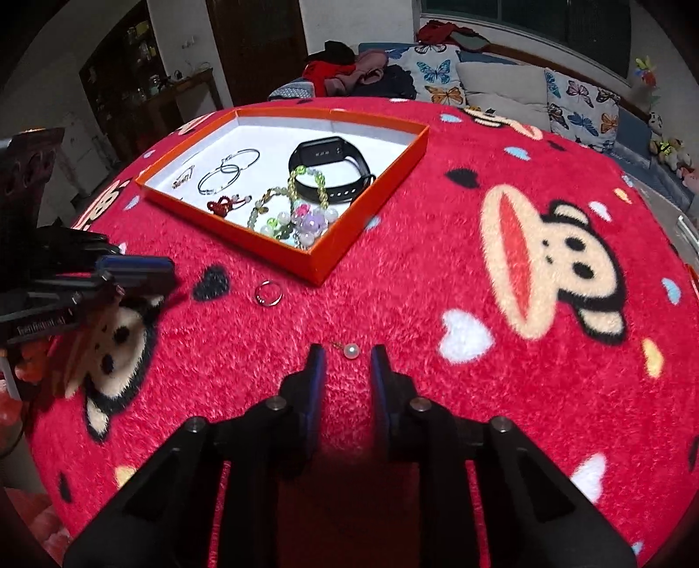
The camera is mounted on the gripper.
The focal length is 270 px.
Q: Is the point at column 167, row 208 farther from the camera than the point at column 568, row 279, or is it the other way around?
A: point at column 167, row 208
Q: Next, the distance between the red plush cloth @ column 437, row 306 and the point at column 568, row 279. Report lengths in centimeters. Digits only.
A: 10.4
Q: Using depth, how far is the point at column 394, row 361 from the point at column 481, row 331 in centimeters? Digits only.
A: 5.1
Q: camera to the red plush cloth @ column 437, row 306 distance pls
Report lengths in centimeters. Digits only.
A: 14.6
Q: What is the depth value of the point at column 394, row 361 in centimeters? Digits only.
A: 13.0
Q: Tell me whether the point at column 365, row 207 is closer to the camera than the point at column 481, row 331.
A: no
